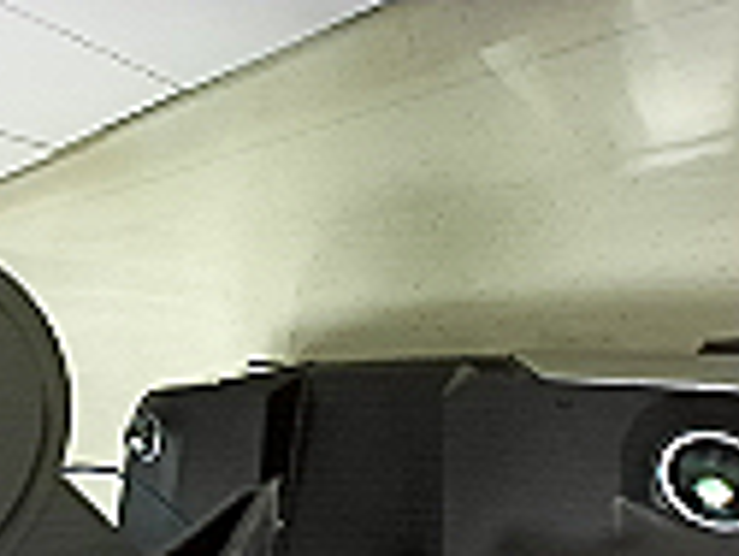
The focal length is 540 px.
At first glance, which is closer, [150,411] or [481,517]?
[481,517]

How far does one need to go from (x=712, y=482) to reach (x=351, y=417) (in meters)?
0.299

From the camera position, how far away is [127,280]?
3.769ft

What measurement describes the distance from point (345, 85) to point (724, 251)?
1.881ft

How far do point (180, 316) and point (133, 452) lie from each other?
439 millimetres

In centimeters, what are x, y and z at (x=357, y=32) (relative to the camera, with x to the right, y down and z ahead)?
(-1.9, -39.1, 84.8)

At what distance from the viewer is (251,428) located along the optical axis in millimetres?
524

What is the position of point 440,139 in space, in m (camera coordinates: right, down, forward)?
(0.099, -0.195, 0.748)

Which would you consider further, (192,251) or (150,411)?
(192,251)

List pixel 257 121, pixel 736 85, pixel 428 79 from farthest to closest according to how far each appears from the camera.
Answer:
pixel 257 121
pixel 428 79
pixel 736 85

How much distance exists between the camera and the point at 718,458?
29.6 cm

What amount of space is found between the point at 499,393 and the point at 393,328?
0.373 metres

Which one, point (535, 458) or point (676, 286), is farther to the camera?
point (676, 286)

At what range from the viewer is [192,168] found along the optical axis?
105.8cm

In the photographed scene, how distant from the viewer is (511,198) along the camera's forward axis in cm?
68.7

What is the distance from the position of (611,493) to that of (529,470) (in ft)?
0.173

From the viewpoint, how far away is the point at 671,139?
596mm

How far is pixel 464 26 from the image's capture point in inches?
29.31

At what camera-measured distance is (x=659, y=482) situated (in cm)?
31.4

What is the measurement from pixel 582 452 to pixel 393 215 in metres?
0.486

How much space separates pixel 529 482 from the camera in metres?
0.363

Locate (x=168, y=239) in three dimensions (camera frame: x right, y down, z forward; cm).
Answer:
(-40.7, -7.8, 107.8)

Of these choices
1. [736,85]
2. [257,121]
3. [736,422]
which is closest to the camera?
[736,422]
